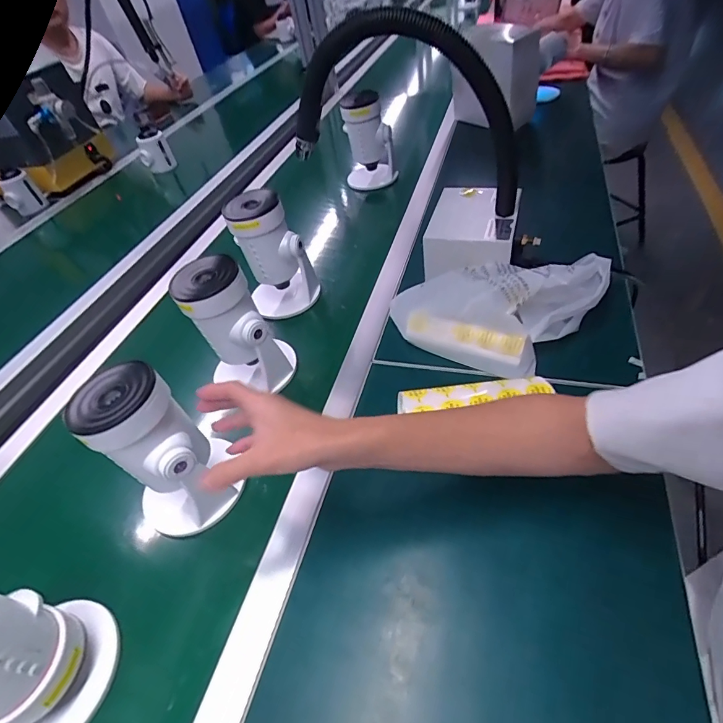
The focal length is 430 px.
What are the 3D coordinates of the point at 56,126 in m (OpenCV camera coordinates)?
(-0.725, -0.559, 1.027)

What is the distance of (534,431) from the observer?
1.202 feet

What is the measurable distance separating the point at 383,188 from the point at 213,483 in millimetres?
834

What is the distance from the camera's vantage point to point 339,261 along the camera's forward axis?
810 mm

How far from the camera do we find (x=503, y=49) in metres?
0.756

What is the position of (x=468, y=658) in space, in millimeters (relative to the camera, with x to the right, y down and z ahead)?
(90, 248, 361)

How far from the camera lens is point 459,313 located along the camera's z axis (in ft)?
1.901

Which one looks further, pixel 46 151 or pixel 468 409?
pixel 46 151

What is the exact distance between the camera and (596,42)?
0.835 meters

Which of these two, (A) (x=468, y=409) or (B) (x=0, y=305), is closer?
(A) (x=468, y=409)

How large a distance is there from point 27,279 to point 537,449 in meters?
1.433

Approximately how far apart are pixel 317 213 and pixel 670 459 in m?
1.824

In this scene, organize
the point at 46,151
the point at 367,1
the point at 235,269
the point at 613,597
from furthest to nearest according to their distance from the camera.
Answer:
the point at 367,1 → the point at 46,151 → the point at 235,269 → the point at 613,597

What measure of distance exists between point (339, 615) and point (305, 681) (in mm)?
56

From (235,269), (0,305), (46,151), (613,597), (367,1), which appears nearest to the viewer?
(613,597)

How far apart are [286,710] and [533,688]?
0.201m

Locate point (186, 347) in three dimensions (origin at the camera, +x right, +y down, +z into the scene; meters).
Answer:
(-0.255, -0.020, 0.631)

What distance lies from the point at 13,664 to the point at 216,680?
0.256m

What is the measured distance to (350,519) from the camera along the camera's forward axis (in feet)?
1.526

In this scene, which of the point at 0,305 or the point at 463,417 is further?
the point at 0,305

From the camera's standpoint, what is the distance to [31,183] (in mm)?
1061

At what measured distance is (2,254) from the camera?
3.837 ft

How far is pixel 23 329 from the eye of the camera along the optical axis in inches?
49.21
